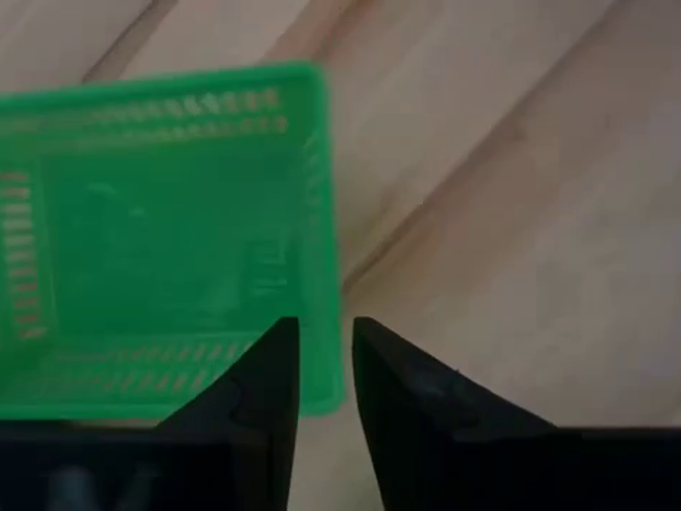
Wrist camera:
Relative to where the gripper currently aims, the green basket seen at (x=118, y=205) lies 8.8 cm to the left and 0.8 cm up.
